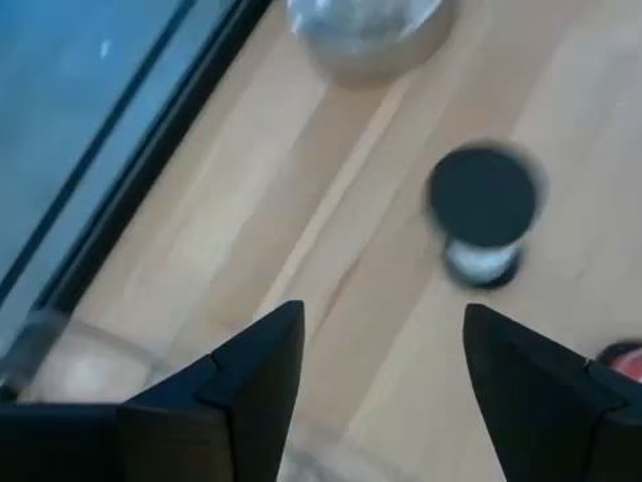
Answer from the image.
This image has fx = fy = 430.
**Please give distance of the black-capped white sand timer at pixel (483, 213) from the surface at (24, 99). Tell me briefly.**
Approximately 199.8 centimeters.

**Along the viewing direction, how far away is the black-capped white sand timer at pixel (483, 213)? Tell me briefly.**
It's 17.1 centimeters away.

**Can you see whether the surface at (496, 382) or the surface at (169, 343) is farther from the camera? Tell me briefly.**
The surface at (169, 343) is further.

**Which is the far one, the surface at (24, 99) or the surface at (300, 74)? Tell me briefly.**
The surface at (24, 99) is the more distant one.

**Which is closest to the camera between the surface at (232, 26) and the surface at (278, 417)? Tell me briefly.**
Pretty sure it's the surface at (278, 417).

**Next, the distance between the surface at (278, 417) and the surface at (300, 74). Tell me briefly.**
About 32.0 centimeters, straight-line.

